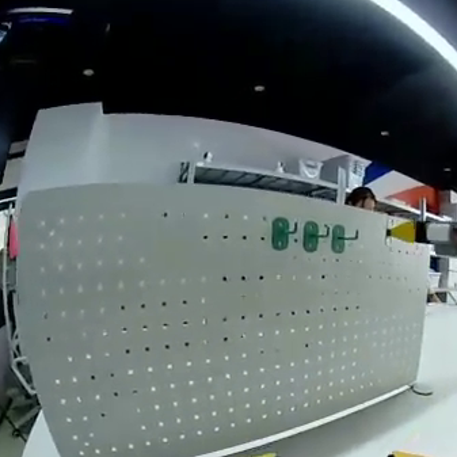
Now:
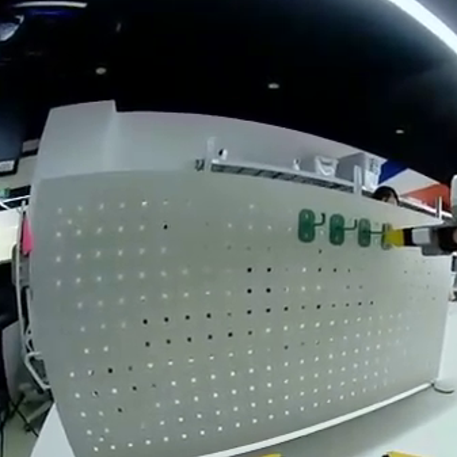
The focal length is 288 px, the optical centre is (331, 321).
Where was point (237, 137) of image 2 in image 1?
[223, 138]
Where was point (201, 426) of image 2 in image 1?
[181, 430]
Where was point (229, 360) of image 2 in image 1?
[206, 366]
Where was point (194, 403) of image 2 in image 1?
[174, 408]
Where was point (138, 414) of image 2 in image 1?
[121, 419]
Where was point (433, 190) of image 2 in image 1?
[417, 191]
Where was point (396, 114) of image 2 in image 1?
[381, 117]
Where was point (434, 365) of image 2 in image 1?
[413, 367]
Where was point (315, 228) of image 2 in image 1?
[288, 236]
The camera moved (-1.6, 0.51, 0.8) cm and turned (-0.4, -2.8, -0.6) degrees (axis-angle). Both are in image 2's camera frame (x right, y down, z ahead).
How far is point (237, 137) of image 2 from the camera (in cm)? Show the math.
Match in image 1: (223, 138)
Lens distortion: too large to triangulate
Estimated depth ≈ 242.5 cm
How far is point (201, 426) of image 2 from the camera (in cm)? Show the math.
Match in image 1: (181, 430)
Lens distortion: too large to triangulate
Estimated depth ≈ 33.1 cm
